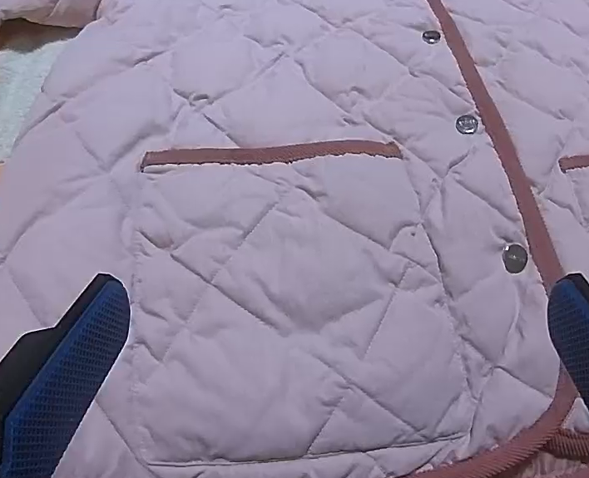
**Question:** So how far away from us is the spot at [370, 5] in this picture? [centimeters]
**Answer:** approximately 38.4 centimeters

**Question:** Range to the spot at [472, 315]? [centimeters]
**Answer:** approximately 23.5 centimeters

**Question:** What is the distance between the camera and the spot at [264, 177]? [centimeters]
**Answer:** approximately 26.5 centimeters

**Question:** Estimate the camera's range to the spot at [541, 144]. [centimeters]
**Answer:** approximately 29.5 centimeters

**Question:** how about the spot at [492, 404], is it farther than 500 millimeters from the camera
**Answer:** no

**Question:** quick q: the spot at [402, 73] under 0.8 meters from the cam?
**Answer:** yes

